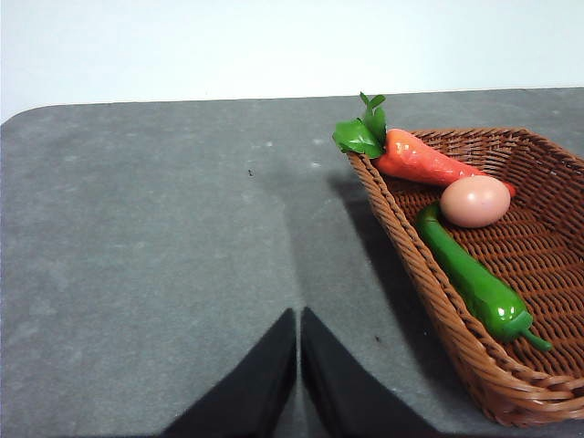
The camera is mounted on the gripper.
Is the carrot at <420, 157> farther from the camera than the green pepper at <475, 278>, or is it the other way around?
carrot

At what distance from the camera does point <176, 401> appear? (Unit: metres) Roughly is fine.
0.24

What depth does the camera see point <352, 391> at? (Unit: metres) Roughly is fine.
0.08

When you look at this photo, can you tell me which of the two, point <459, 369> or point <269, 361>, is positioned farther away from the camera that took it?
point <459, 369>

Please compute the straight-line distance between the carrot at <420, 157> and the green pepper at <475, 278>. (Unit: metres) Roughly is fine.
0.14

